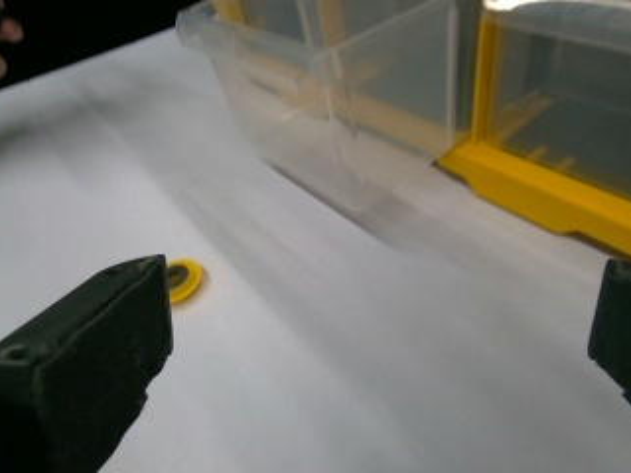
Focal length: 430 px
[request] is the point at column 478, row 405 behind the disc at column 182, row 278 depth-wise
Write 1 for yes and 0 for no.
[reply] 0
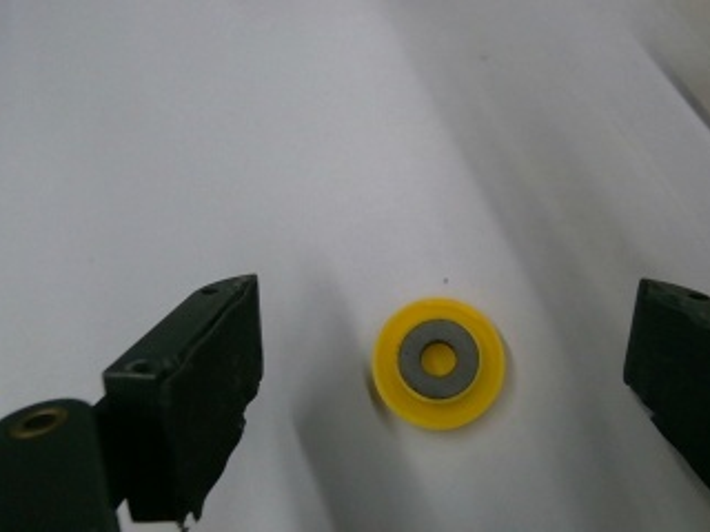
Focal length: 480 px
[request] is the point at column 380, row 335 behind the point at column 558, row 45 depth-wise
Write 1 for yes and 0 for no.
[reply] 0
